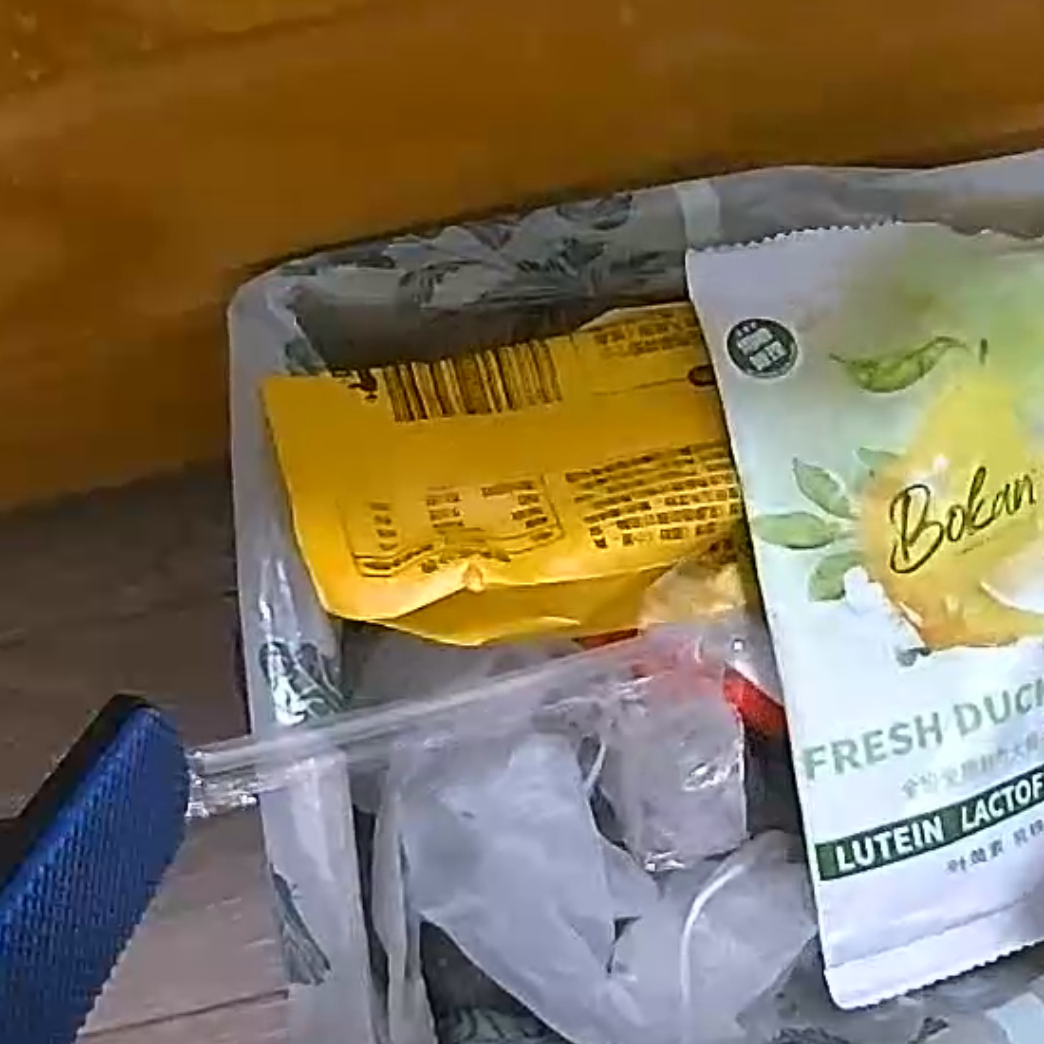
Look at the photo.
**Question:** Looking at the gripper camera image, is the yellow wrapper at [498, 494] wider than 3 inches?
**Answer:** No.

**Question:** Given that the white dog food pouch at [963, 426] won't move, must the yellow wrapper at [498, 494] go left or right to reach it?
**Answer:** Right.

